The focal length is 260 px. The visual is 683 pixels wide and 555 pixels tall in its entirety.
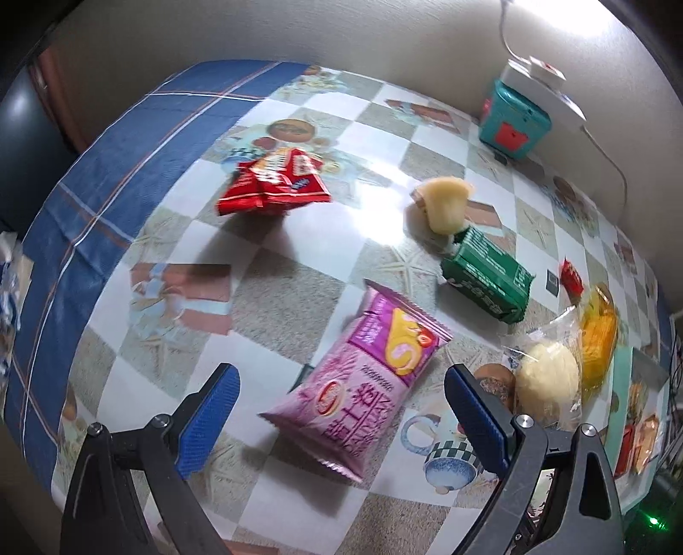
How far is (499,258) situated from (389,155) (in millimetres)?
142

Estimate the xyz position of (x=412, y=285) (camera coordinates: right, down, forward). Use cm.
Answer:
(5.1, -0.6, 18.1)

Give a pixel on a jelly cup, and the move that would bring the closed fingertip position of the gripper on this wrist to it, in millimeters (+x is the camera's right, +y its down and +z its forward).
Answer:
(446, 204), offset (79, -100, 45)

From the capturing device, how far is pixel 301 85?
0.879 ft

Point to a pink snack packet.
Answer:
(363, 384)

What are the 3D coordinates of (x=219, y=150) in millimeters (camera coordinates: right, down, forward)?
(-119, -141, 211)

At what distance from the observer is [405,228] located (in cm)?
19.7

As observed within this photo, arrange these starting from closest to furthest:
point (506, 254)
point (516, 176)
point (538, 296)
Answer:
point (506, 254)
point (538, 296)
point (516, 176)

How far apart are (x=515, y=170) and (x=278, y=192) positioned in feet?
0.973

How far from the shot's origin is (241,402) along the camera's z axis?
0.142 metres

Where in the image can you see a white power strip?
[551,91]

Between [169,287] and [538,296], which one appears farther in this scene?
[538,296]

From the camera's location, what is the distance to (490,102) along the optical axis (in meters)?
0.227

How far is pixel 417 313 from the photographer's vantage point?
14.8 centimetres

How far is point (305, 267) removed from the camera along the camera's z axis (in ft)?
0.581

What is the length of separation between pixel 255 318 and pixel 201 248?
2.77 inches

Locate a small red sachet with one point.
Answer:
(572,277)

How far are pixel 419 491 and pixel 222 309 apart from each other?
179mm

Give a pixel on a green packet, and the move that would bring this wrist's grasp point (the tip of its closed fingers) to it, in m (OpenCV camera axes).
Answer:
(487, 273), offset (0.103, -0.049, 0.033)

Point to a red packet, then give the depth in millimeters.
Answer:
[273,183], 154 millimeters

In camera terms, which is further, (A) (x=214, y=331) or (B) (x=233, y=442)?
(A) (x=214, y=331)

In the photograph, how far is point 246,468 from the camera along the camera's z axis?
0.418 feet

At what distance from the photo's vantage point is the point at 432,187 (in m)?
0.178
